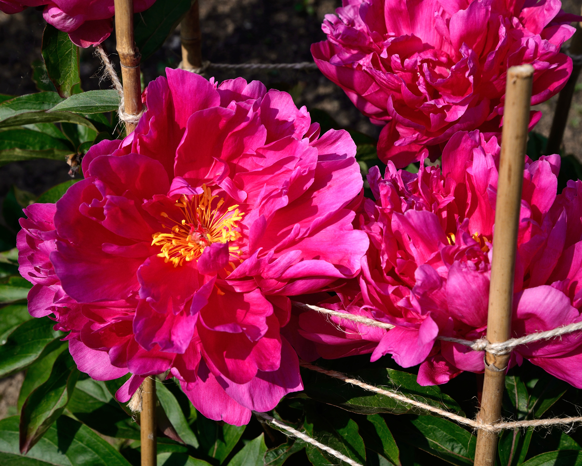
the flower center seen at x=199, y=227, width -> 1.7 inches.
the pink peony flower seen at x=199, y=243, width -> 5.9 inches.
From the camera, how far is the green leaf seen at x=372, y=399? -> 14.8 inches.
